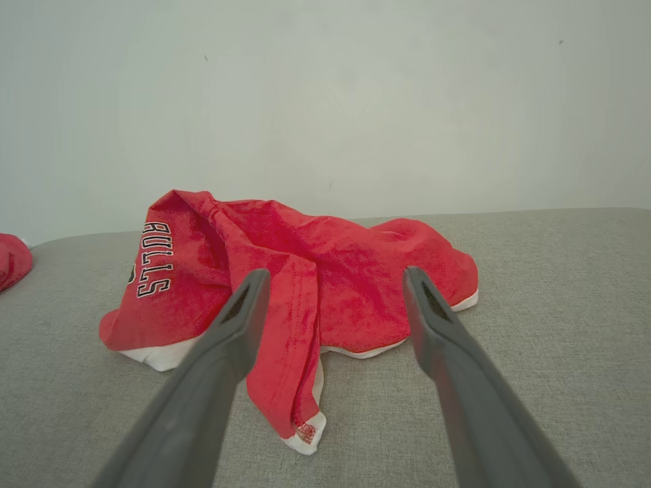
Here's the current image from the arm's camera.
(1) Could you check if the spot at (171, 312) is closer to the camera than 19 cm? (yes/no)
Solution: no
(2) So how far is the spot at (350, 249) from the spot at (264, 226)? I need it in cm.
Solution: 8.3 cm
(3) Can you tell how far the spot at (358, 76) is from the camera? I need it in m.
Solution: 0.560 m
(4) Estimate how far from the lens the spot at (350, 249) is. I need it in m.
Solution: 0.263 m
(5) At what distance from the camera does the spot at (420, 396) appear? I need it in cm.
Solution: 20.6 cm
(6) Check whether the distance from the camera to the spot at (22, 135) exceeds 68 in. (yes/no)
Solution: no
